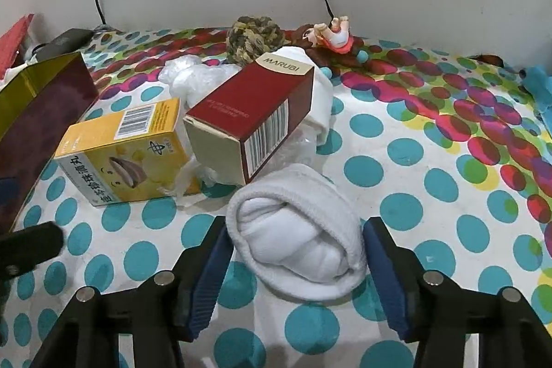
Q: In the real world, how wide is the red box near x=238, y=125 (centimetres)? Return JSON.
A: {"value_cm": 3.7}
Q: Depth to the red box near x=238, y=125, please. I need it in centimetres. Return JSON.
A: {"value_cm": 10.6}
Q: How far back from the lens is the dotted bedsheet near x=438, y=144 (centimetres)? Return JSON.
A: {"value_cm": 18.1}
